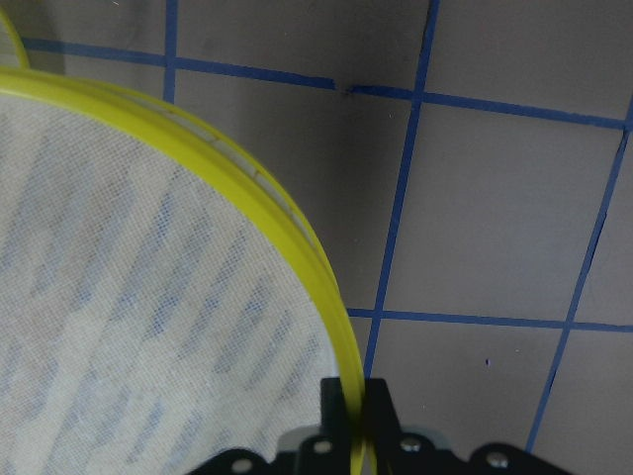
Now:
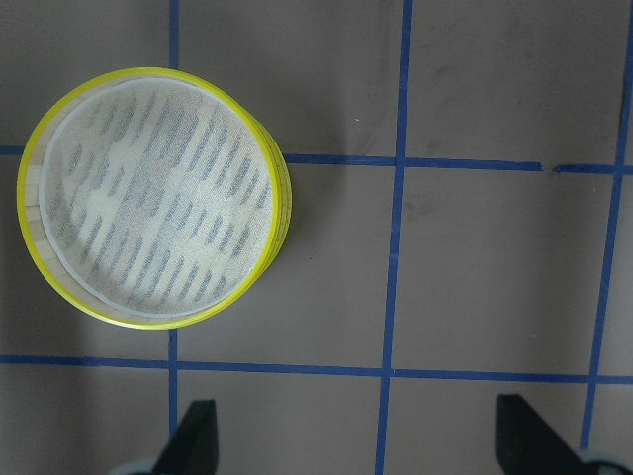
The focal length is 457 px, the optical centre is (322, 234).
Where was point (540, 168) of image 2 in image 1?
[332, 86]
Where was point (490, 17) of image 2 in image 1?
out of view
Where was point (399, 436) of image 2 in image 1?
hidden
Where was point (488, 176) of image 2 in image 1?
[274, 90]
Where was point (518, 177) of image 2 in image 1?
[308, 94]
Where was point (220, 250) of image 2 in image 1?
out of view
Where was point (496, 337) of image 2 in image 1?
hidden
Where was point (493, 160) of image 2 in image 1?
[280, 71]
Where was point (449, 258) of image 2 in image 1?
hidden
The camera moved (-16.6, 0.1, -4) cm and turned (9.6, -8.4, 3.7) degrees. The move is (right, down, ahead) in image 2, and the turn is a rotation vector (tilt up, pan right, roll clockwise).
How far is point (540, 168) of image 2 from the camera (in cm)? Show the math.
In image 1: (332, 86)
Lens distortion: small
Corrected for the turn = (332, 86) rotated by (-9.6, 8.4, -3.7) degrees = (391, 163)
Shift in x = 391 - 540 = -149 px
Pixels from centre = 391 - 322 = 69 px
Depth = (focal length * move right - pixels from centre * move ahead) / shift = (457 * (-16.6) - 69 * (-4)) / (-149) = (-7586.2 - (-276)) / (-149) = -7310.2 / (-149) = 49.1 cm
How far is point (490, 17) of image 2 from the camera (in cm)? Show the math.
In image 1: out of view, so can't triangulate
Depth by eye: about 46.9 cm
